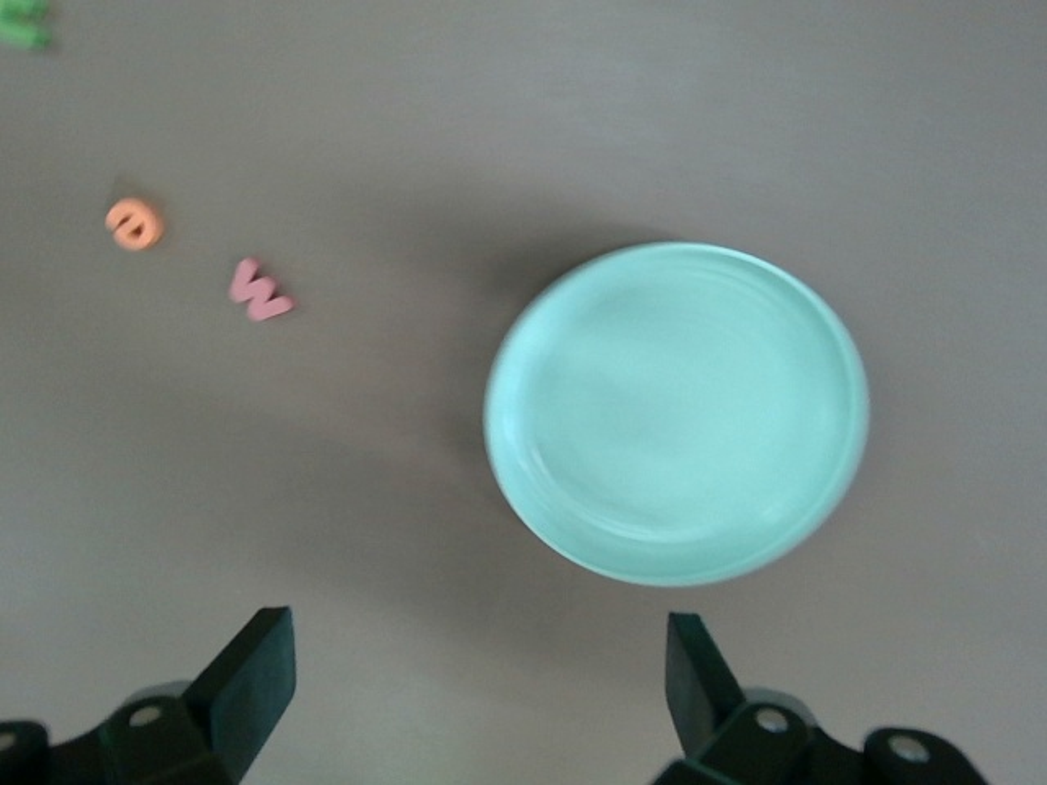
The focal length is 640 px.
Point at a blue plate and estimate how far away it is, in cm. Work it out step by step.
Position in the image: (678, 404)
Opposite edges: (485, 414), (867, 414)
Span in the image = 867 - 485 = 382 px
Real span ≈ 20.0 cm
Distance = focal length * real span / span in the image = 640 * 20.0 / 382 = 33.5 cm
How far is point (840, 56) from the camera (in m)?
0.29
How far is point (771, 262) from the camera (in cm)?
32.8
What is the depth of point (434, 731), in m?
0.46
